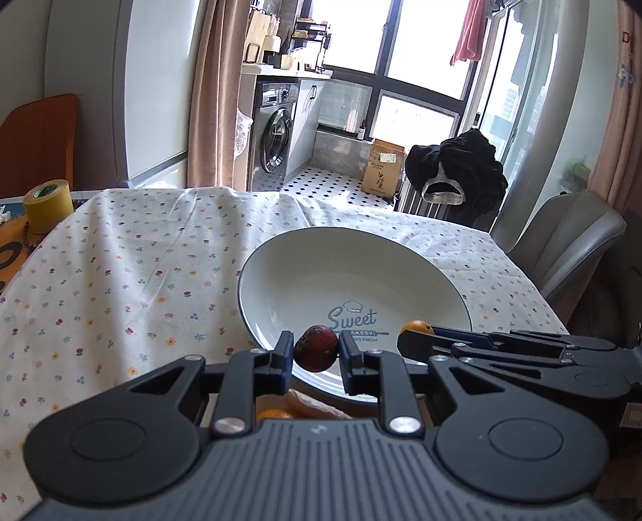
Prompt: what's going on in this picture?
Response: a black gripper is holding a small dark red fruit in front of a white plate on a table with a patterned white tablecloth, with a washing machine and big windows in the background.

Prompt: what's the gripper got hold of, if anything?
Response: a small dark red fruit

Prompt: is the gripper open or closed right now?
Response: it's closed around something.

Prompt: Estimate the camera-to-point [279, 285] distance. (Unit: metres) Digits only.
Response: 0.272

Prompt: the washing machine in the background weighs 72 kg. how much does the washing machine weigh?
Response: it weighs 72 kg.

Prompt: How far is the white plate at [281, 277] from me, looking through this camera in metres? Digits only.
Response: 0.278

